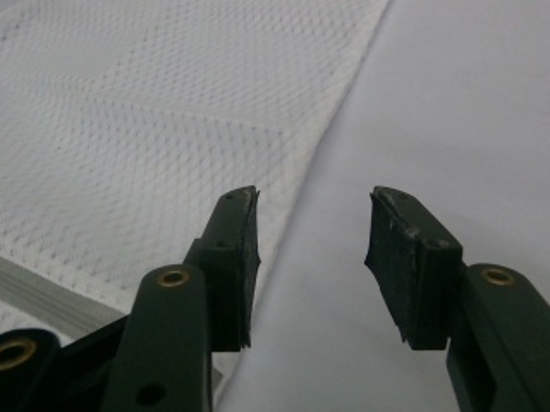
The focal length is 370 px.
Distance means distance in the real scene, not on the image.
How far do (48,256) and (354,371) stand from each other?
14.4cm

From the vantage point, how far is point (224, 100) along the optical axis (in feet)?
0.697

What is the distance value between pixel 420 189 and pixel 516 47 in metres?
0.104

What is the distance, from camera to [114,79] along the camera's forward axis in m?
0.249

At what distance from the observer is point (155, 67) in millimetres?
246

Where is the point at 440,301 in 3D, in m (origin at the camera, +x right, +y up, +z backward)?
(0.033, -0.019, -0.073)

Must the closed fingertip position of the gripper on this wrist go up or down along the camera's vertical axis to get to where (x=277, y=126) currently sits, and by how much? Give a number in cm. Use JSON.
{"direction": "up", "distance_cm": 4.7}

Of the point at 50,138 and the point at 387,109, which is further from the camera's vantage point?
the point at 50,138

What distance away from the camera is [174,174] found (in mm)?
190

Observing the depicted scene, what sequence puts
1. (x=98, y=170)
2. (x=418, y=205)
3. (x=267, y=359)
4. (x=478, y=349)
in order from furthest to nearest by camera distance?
(x=98, y=170)
(x=267, y=359)
(x=418, y=205)
(x=478, y=349)

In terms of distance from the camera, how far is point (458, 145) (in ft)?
0.531

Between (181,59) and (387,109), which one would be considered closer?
(387,109)

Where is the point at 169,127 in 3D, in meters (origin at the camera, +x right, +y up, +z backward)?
(-0.058, 0.043, -0.210)

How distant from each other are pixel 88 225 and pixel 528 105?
0.213 metres

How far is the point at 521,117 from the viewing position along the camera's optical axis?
0.531 feet

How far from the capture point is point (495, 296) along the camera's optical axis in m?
0.063

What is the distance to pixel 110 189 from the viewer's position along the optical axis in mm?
193

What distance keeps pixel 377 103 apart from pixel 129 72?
0.164 meters

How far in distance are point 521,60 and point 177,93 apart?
187mm

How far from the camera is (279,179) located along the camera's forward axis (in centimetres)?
17.3

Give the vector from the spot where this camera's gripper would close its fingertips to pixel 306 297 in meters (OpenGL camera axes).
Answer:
(-0.002, -0.028, -0.028)

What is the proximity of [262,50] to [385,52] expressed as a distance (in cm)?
7.5

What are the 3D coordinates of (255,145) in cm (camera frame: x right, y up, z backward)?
(-1.0, 3.1, -18.9)

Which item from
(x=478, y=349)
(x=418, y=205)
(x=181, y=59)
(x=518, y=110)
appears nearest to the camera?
(x=478, y=349)

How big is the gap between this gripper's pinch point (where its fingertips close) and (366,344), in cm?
4.7

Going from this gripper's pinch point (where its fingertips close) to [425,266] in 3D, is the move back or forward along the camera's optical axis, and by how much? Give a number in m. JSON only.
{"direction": "back", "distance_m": 0.040}

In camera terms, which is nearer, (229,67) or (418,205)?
(418,205)
